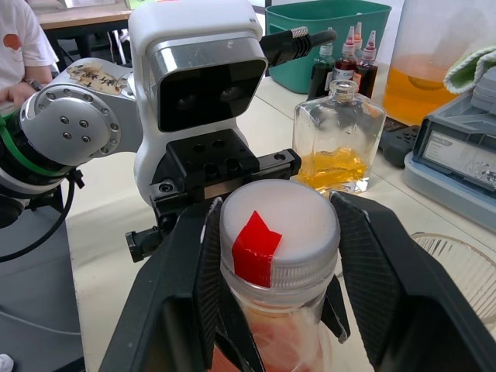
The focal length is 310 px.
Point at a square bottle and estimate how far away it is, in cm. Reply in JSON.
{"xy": [339, 141], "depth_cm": 33.5}
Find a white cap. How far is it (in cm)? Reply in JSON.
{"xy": [280, 226], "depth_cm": 8.7}
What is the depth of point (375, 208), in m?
0.077
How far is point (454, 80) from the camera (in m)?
0.430
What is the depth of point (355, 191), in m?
0.391
